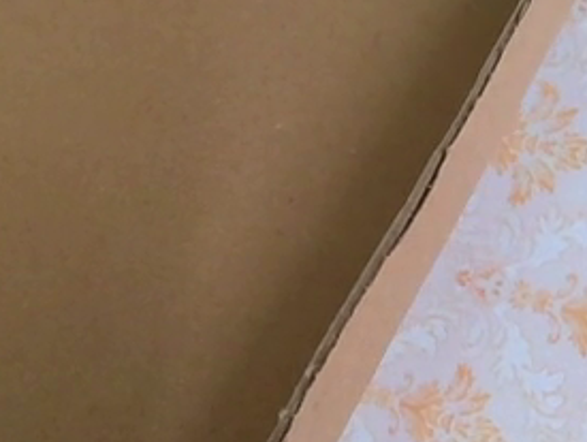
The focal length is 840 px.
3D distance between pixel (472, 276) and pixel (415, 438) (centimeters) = 8.8
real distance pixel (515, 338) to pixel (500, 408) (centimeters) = 3.5
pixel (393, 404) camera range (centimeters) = 43.7
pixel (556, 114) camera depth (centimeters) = 41.5
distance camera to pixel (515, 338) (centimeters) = 41.2
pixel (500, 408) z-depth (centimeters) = 41.2
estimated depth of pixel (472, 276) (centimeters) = 42.5
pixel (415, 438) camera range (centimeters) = 42.9
